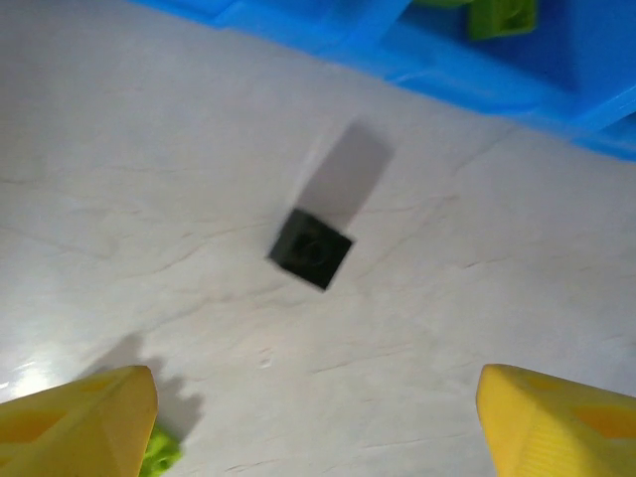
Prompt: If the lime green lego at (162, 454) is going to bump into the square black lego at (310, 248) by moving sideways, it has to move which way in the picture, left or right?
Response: right

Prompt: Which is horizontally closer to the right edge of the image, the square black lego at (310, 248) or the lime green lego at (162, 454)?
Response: the square black lego

